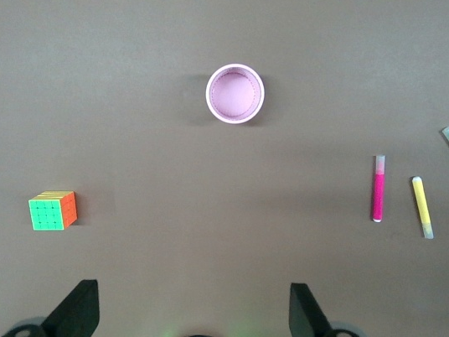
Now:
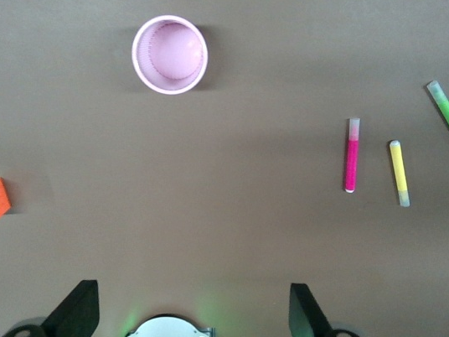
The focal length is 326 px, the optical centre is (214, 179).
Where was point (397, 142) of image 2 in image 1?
[419, 178]
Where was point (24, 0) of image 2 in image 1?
[121, 52]
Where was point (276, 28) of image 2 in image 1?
[315, 80]
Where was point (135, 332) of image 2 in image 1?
out of view
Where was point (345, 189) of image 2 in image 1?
[373, 219]
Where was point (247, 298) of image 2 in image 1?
[279, 324]
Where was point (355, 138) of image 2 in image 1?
[381, 172]
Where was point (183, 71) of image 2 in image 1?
[239, 109]
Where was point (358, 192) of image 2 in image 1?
[384, 222]
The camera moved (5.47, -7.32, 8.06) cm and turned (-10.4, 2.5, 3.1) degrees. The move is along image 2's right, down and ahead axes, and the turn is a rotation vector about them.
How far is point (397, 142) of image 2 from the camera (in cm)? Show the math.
In image 1: (419, 178)
Lens distortion: small
With the camera's turn undone = (419, 178) rotated by (10.4, -2.5, -3.1) degrees = (402, 108)
Parallax in y = 108 − 142 = -34 px
Pixels from centre = 108 − 179 = -71 px
Depth = (focal length × move down − pixels from centre × move ahead) ÷ parallax = (326 × (-7.32) − (-71) × 8.06) ÷ (-34) = (-2386.32 − (-572.26)) ÷ (-34) = -1814.06 ÷ (-34) = 53.4 cm
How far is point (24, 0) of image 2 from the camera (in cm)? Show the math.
In image 1: (121, 52)
Lens distortion: small
With the camera's turn undone = (121, 52) rotated by (10.4, -2.5, -3.1) degrees = (87, -18)
Parallax in x = 87 − 24 = 63 px
Pixels from centre = 87 − 214 = -127 px
Depth = (focal length × move right − pixels from centre × move ahead) ÷ parallax = (326 × 5.47 − (-127) × 8.06) ÷ 63 = (1783.22 − (-1023.62)) ÷ 63 = 2806.84 ÷ 63 = 44.6 cm
